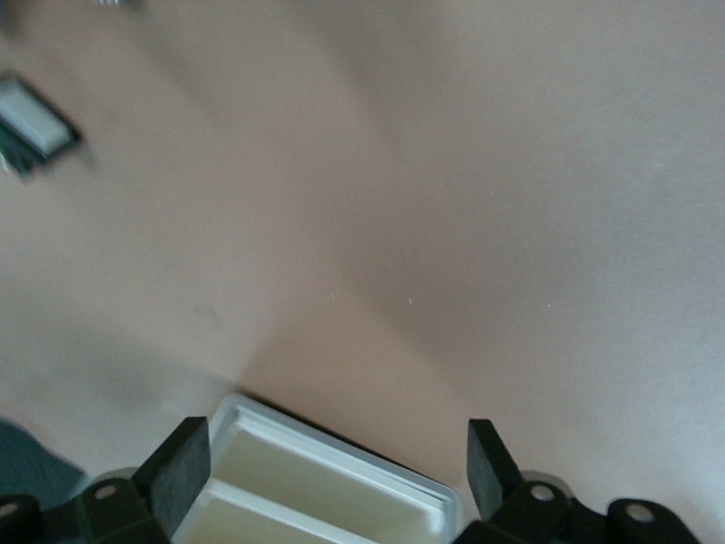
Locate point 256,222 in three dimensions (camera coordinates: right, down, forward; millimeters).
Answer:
(-76, -38, 306)

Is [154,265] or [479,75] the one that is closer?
[479,75]

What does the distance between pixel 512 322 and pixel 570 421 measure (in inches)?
5.17

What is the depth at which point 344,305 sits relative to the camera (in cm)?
34.2

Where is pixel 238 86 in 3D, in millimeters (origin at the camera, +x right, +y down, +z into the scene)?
(-72, -107, 245)

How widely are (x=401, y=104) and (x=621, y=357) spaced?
241mm

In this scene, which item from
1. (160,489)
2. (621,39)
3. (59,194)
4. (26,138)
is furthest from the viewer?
(59,194)

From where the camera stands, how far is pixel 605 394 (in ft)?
1.143

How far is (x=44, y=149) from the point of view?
26.9cm

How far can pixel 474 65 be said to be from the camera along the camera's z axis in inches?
8.43

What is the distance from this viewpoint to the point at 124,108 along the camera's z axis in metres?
0.268

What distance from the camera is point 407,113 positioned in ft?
0.774

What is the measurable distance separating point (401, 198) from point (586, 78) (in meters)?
0.114

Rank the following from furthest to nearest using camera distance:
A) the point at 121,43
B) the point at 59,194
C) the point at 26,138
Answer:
the point at 59,194 → the point at 26,138 → the point at 121,43

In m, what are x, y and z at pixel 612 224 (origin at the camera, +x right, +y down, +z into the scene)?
(0.143, -0.030, 0.254)

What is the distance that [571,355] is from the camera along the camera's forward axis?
32.7 cm

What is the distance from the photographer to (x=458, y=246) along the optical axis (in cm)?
28.5

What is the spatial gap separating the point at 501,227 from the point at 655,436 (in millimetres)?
253

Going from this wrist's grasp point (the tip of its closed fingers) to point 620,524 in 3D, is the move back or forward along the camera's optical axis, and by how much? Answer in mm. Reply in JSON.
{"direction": "back", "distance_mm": 71}

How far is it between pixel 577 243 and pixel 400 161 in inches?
4.66

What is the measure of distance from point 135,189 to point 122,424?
38.8cm

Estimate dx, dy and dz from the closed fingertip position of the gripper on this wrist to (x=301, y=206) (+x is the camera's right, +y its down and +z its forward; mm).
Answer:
(-32, -108, 125)

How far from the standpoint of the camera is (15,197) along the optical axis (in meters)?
0.337

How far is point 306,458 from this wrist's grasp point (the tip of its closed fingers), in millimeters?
326

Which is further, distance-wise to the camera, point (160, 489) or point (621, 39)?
point (621, 39)

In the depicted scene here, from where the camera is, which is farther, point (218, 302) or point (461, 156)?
point (218, 302)

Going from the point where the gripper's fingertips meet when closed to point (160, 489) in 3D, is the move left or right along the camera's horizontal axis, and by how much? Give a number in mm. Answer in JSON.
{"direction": "left", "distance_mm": 44}
